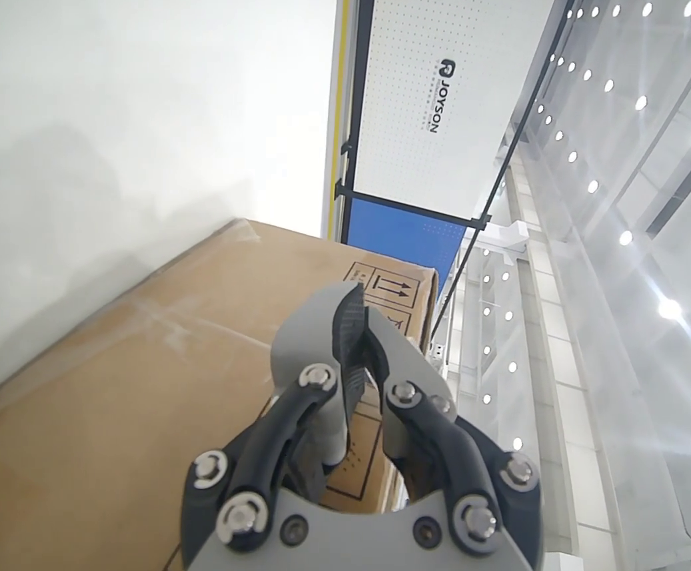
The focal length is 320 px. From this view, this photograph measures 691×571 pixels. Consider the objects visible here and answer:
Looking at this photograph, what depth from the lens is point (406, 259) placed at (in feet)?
8.968

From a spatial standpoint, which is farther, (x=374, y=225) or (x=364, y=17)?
(x=374, y=225)

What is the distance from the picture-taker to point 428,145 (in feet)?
6.992

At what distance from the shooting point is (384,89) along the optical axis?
200.8cm

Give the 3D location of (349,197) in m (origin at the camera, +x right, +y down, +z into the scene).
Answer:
(0.035, -0.684, 2.535)

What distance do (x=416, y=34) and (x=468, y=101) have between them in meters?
0.470

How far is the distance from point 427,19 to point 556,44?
0.730 m

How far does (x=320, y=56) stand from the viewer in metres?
1.522

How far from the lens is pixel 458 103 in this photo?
76.03 inches

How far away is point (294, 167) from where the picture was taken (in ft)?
5.184

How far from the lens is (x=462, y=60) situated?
179.2 cm

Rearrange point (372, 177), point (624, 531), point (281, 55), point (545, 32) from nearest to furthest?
point (281, 55)
point (545, 32)
point (372, 177)
point (624, 531)

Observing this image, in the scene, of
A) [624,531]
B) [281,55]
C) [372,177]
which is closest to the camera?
[281,55]

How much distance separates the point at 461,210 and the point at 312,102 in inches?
50.76

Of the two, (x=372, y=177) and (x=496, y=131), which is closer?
(x=496, y=131)

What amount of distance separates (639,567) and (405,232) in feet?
26.741

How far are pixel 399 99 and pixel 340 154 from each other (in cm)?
54.0

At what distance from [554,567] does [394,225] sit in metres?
6.918

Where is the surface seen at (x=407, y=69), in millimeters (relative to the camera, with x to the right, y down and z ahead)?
(362, -1273, 1906)

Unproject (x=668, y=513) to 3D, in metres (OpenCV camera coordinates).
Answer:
(6.222, 4.384, 4.997)

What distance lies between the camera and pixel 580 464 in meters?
6.481

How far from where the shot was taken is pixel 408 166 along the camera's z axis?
7.400ft

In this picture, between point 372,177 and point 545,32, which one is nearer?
point 545,32
